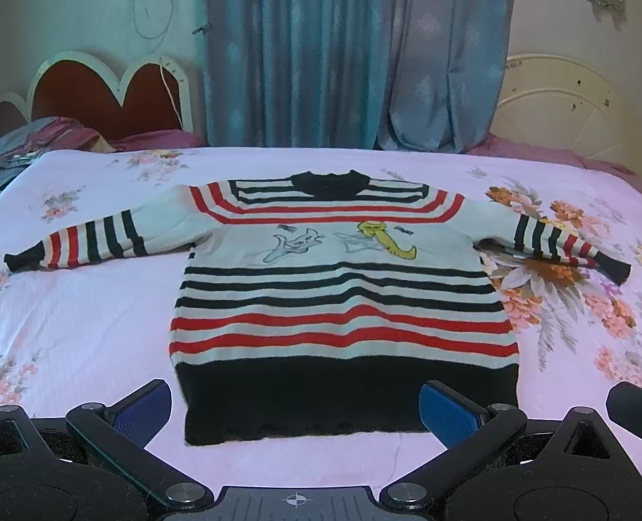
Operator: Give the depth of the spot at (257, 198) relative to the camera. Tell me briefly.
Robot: Depth: 65.7 centimeters.
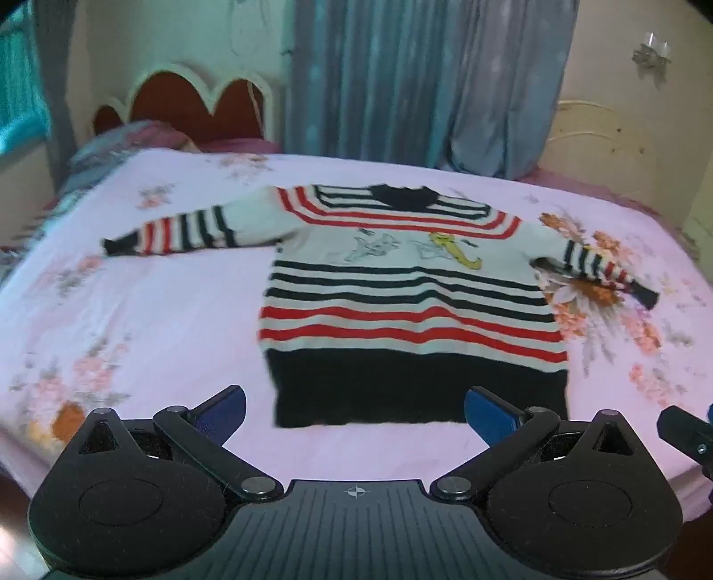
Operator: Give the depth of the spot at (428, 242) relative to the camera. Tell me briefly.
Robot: Depth: 55.0 centimeters.
